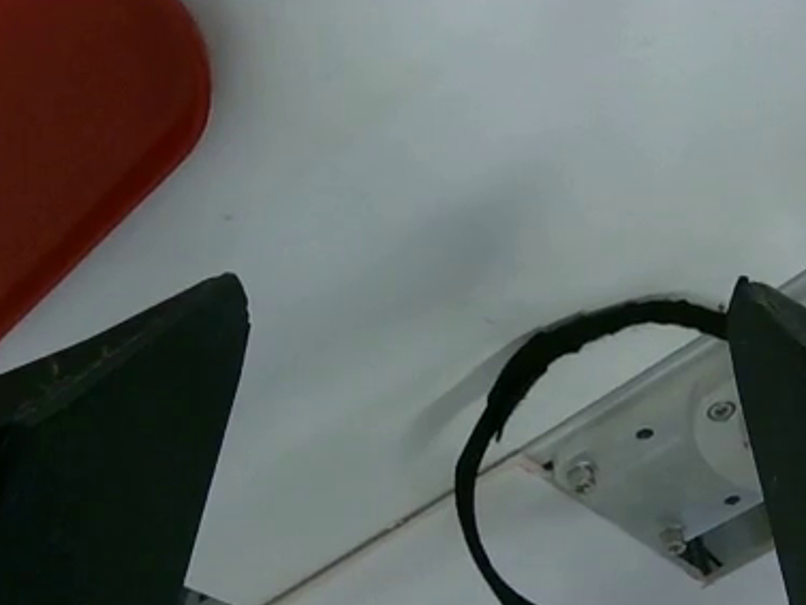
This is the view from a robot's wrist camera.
The red tray at (x=18, y=71) is on the left or the right of the end effector?
Left

What depth does the camera see the red tray at (x=18, y=71) at, in inches?
About 8.3 inches

